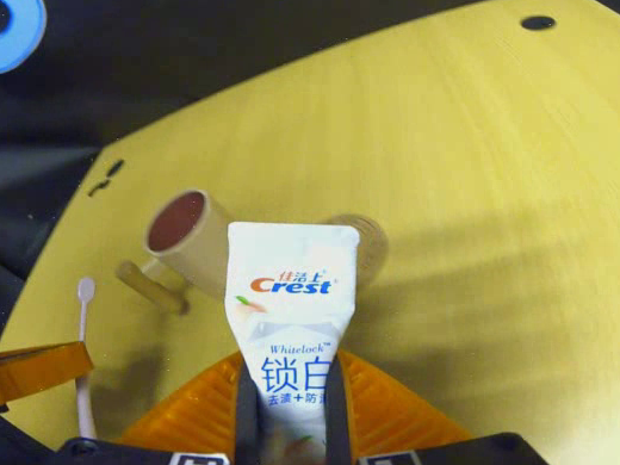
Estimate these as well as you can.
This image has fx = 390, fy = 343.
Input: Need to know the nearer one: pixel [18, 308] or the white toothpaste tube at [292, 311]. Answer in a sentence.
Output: Between pixel [18, 308] and the white toothpaste tube at [292, 311], the lens is nearest to the white toothpaste tube at [292, 311].
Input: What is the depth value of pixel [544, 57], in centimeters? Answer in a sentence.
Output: Looking through the camera, pixel [544, 57] is about 36.8 cm away.
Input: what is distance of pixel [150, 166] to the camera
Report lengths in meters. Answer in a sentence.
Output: From the viewpoint of this photo, pixel [150, 166] is 0.669 m away.
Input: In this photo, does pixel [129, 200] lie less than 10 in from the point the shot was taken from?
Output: No.
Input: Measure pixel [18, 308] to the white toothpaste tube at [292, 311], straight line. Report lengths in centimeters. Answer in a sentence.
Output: Measured in 3D, the distance from pixel [18, 308] to the white toothpaste tube at [292, 311] is 76.8 cm.
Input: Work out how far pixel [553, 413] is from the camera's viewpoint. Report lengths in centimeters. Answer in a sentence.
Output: The distance between the lens and pixel [553, 413] is 18.5 cm.
